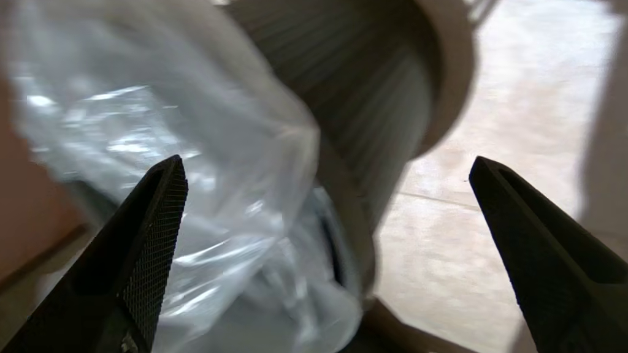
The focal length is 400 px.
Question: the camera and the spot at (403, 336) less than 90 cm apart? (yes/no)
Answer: yes

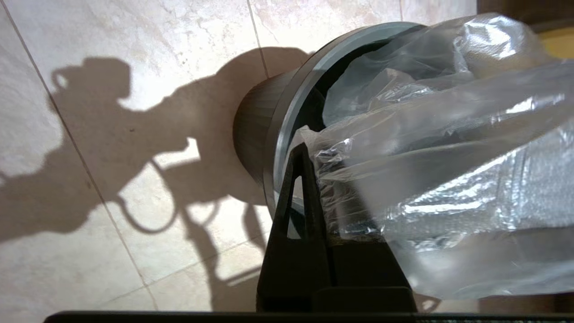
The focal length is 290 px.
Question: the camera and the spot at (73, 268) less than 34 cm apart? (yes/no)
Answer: no

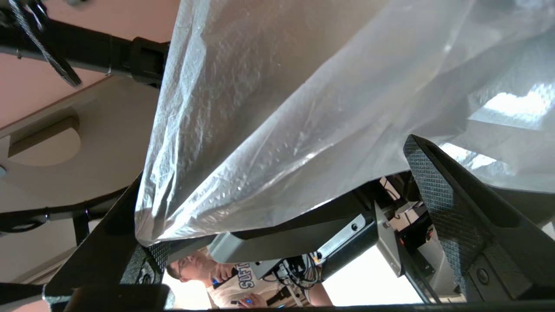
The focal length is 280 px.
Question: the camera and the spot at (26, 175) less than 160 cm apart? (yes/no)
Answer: yes

